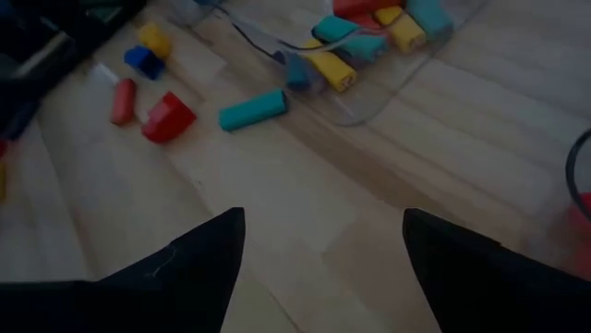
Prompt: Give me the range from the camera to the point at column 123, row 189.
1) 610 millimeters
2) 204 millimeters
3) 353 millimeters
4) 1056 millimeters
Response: 3

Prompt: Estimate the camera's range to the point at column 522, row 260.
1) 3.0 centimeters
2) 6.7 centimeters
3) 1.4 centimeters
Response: 2

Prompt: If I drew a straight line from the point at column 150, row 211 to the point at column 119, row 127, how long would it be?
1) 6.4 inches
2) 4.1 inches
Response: 1

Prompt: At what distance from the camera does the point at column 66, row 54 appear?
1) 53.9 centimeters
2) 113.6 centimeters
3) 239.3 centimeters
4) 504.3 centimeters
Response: 1

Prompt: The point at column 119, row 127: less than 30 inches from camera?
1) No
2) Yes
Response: 2

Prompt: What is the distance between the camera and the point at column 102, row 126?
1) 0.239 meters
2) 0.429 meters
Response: 2

